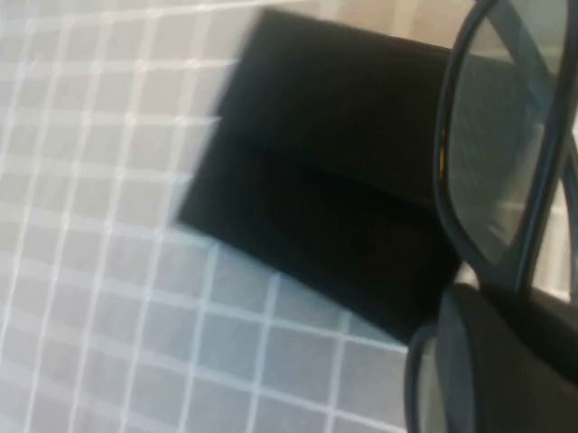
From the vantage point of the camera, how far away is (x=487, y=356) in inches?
3.39

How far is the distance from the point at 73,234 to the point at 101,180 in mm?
46

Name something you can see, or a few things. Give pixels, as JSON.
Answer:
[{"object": "glasses", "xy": [492, 180]}]

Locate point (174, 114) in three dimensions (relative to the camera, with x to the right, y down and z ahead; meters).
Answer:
(-0.073, -0.074, 0.372)

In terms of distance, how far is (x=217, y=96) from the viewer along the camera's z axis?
1.165ft

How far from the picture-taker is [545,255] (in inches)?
9.73

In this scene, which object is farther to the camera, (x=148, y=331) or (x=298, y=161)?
(x=148, y=331)

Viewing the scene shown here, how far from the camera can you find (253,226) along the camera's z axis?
287 mm

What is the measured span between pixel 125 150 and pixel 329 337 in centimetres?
20.4

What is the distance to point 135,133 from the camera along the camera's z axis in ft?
1.27

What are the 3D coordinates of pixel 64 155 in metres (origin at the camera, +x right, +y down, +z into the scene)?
(-0.167, -0.052, 0.423)

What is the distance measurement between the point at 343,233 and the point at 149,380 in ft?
0.57

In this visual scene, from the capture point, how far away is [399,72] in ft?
0.84

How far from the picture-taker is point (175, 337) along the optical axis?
1.120 ft

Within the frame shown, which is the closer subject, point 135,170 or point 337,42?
point 337,42

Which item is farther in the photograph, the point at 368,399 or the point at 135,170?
the point at 135,170

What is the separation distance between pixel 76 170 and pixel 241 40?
0.16m

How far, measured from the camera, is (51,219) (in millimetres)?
419
